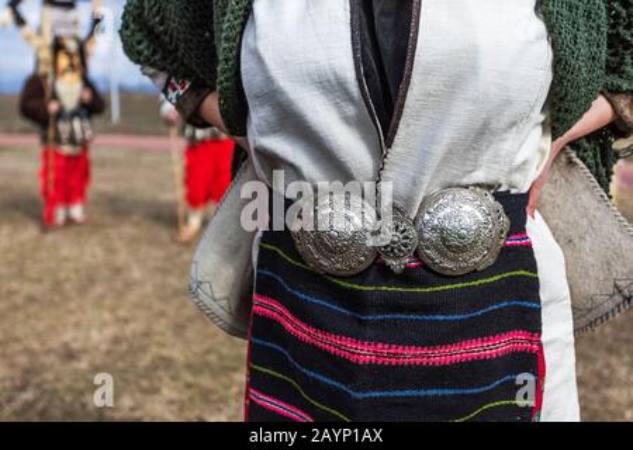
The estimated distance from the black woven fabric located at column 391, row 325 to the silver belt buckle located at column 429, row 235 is 0.1 metres.
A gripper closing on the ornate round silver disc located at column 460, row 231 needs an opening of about 0.1 metres.
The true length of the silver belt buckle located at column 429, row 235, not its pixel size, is 0.2 metres.
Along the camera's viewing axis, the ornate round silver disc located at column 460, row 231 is 1.3 metres out.
